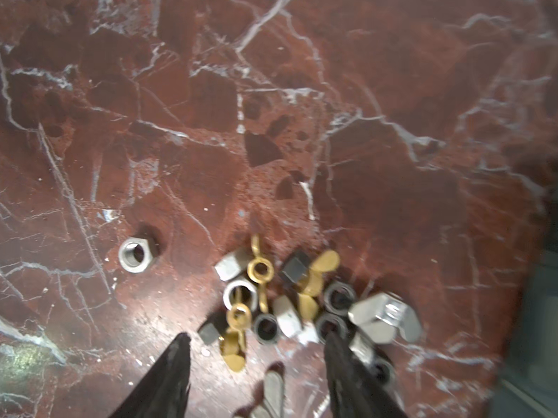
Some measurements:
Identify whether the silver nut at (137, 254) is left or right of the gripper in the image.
left

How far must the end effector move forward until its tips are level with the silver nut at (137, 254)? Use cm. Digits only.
8.6

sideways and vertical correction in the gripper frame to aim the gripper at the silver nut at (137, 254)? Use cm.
9.3 left; 2.4 down

